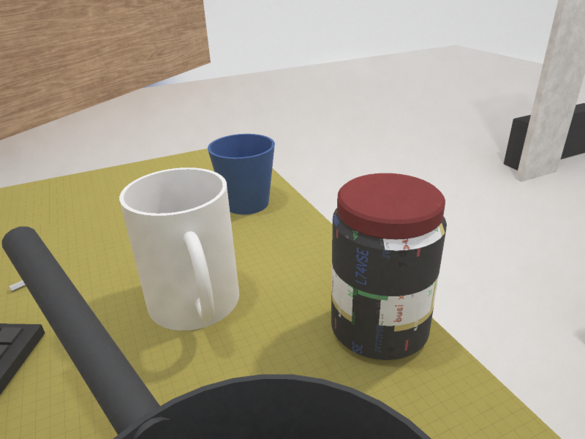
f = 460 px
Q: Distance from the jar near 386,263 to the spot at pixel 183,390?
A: 6.9 inches
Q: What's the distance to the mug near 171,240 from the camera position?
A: 13.5 inches
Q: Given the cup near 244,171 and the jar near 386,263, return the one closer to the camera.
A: the jar
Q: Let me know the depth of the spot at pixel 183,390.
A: 13.2 inches
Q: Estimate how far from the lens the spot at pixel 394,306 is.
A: 12.6 inches
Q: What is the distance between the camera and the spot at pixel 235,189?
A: 21.0 inches
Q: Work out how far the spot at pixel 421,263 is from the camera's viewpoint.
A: 12.0 inches
